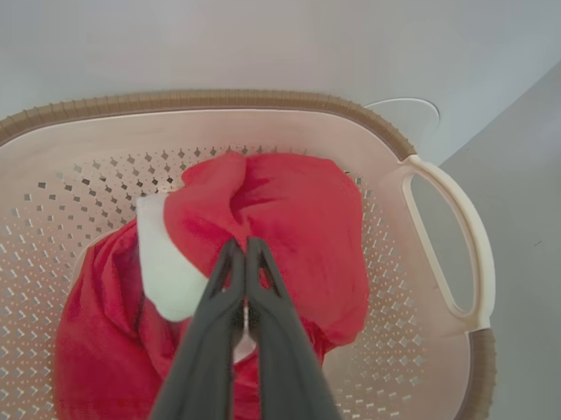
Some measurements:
Query: What's the depth to point [20, 140], in centimetres? Number only.
Result: 20.8
Query: From where this photo was taken, how far away is point [163, 14], in centimetres? Number only.
Result: 17.2
Query: point [423, 129] further from lens than point [384, 96]
Reply YES or NO.
Result: YES
Query: checking depth order, point [501, 259] or point [371, 62] nearer the camera?
Result: point [371, 62]
